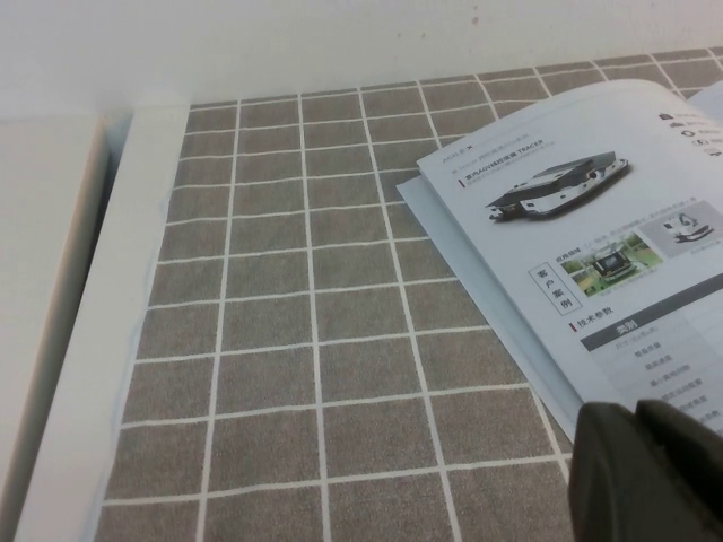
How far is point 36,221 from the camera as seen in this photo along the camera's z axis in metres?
0.446

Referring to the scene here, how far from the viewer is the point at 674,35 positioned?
0.572m

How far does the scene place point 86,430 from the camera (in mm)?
317

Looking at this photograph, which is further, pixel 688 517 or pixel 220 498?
pixel 220 498

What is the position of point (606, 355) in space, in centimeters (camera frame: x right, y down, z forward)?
(11.2, 3.3, 30.9)

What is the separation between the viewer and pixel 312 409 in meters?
0.313

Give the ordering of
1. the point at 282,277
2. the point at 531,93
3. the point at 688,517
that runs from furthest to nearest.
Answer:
the point at 531,93 → the point at 282,277 → the point at 688,517

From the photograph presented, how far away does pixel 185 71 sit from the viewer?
1.739 ft

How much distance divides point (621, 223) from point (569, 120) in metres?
0.103

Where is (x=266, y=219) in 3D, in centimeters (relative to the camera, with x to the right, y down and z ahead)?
(-5.7, -3.9, 42.7)

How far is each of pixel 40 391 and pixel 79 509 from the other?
0.283 feet

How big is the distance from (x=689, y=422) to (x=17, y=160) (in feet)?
1.691

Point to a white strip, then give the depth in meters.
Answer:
[125, 283], 0.392 meters

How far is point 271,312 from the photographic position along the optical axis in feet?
1.189

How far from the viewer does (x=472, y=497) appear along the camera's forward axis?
0.274m

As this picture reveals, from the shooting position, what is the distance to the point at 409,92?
551 mm

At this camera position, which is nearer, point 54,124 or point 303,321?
point 303,321

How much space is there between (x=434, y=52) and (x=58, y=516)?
0.427 m
